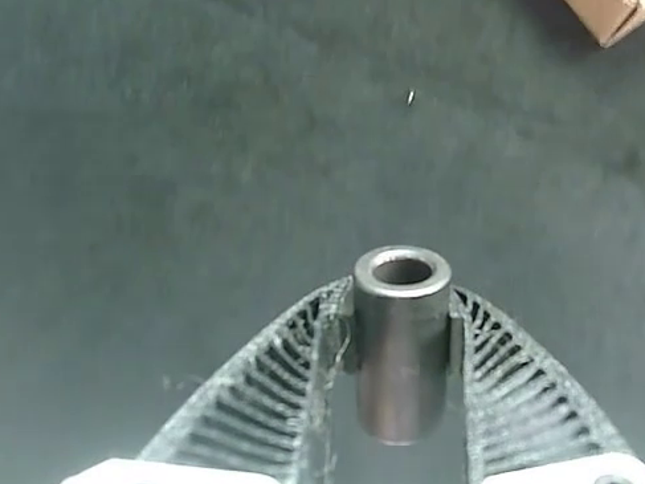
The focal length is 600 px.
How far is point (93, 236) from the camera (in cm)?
26.9
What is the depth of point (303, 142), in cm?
28.4
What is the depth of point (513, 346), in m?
0.11
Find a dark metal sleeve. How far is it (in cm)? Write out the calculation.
Pixel: (400, 352)
Endpoints: (390, 443), (407, 247)
Size in the image = √((407 - 390)² + (443 - 247)²) = 197 px
Real size ≈ 4.2 cm
Depth = focal length · real size / size in the image = 600 · 4.2 / 197 = 12.8 cm
